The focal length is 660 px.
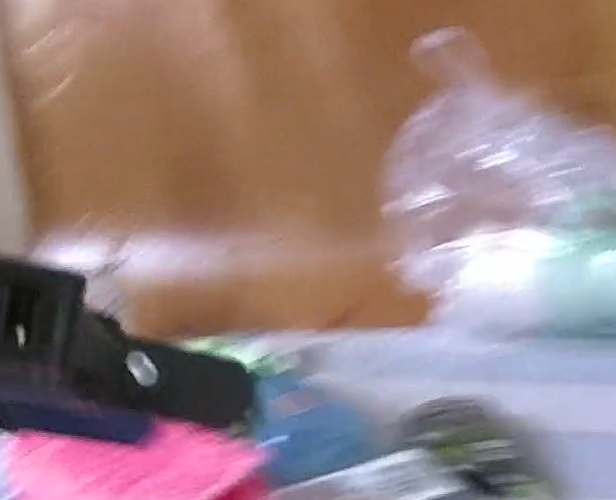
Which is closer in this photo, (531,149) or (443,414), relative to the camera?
(443,414)

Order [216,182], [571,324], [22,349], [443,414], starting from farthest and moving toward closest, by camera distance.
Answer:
[216,182]
[571,324]
[443,414]
[22,349]

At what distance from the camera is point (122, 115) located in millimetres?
697

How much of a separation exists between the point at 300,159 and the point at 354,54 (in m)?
0.111

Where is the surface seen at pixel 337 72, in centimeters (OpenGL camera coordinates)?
(2.6, 15.9, -57.6)

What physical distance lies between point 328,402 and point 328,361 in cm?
16.2

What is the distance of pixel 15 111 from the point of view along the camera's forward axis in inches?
30.35

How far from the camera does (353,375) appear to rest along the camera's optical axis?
0.441 meters

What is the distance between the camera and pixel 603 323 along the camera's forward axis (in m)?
0.410

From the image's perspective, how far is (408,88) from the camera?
553mm

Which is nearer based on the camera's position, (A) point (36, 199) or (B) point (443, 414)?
(B) point (443, 414)

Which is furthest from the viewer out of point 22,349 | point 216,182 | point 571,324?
point 216,182

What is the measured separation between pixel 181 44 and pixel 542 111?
1.149 ft

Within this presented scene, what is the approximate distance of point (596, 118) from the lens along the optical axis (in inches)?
19.25

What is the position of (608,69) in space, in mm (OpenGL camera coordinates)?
(234, 151, -476)

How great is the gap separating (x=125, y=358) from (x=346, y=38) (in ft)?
1.639

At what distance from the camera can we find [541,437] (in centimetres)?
30.1

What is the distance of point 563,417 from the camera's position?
12.49 inches

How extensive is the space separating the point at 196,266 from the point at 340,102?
0.758 feet

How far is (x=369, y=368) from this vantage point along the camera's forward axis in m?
0.447

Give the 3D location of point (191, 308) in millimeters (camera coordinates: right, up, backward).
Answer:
(-120, -59, -677)

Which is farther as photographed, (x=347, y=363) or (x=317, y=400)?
(x=347, y=363)

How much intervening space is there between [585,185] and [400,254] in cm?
14.8
